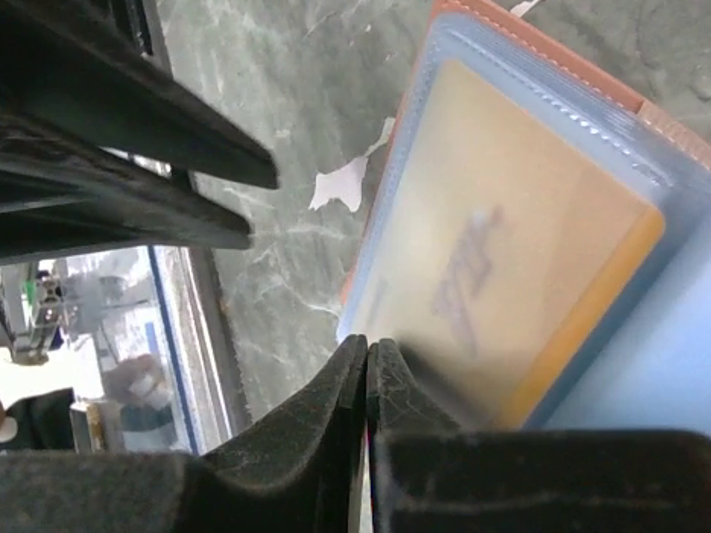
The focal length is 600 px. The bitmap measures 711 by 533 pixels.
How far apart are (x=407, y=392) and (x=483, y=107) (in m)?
0.056

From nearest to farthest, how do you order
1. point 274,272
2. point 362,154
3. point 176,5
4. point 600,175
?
1. point 600,175
2. point 362,154
3. point 274,272
4. point 176,5

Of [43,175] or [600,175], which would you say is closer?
[600,175]

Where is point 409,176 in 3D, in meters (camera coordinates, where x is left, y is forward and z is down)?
(-0.012, 0.134, -0.020)

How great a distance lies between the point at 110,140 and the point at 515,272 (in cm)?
10.3

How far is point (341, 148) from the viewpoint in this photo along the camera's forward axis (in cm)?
19.6

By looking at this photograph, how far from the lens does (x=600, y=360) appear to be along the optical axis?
0.340 ft

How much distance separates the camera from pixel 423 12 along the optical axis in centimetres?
15.6

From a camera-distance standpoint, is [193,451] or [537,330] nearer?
[537,330]

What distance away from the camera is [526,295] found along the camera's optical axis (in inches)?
4.40

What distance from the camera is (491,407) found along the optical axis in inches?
4.90

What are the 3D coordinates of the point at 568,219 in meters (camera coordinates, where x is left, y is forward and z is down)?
(-0.037, 0.101, -0.008)

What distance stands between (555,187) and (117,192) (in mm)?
91

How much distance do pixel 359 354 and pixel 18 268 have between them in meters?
1.004

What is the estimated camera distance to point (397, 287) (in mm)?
143

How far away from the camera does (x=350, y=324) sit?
166mm

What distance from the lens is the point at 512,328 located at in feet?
0.381

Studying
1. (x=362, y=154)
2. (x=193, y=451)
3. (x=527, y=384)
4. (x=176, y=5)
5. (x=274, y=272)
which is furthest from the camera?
(x=193, y=451)

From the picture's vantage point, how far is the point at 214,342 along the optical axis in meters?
0.325

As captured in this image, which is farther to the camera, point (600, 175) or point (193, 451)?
point (193, 451)

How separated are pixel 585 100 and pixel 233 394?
10.11 inches

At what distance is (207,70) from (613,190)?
0.234 m

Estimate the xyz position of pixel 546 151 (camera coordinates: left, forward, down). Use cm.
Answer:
(-3.4, 10.3, -2.0)
